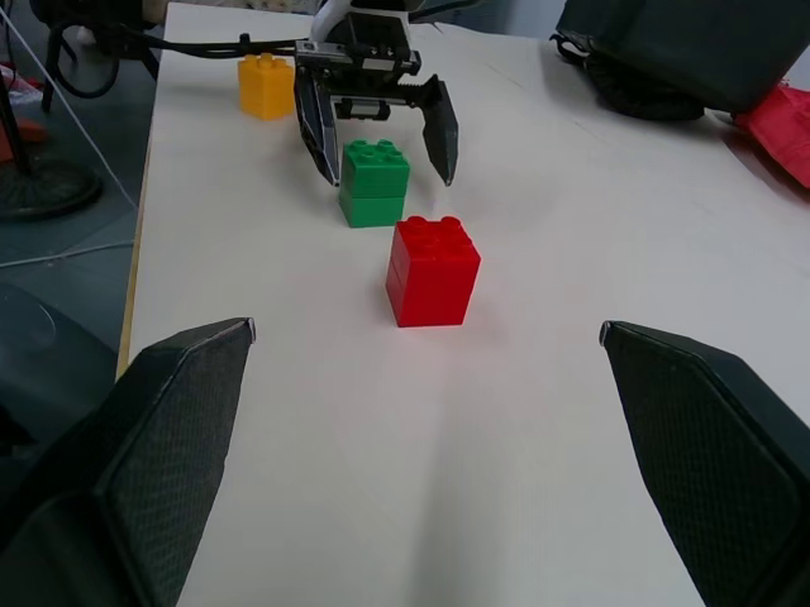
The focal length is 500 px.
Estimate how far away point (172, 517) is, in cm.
6.5
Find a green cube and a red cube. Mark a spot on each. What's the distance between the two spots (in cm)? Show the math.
Green cube: pixel (375, 171), depth ≈ 26.6 cm
Red cube: pixel (434, 262), depth ≈ 20.4 cm
Offset in the image plane ≈ 6.0 cm
Depth offset = 26.6 - 20.4 = 6.2 cm
Straight-line distance = √(offset in the image plane² + depth offset²) = √(6.0² + 6.2²) = 8.6 cm
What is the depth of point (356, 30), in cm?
28.6
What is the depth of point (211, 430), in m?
0.079
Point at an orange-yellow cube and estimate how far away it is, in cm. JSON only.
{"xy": [266, 76], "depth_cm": 36.4}
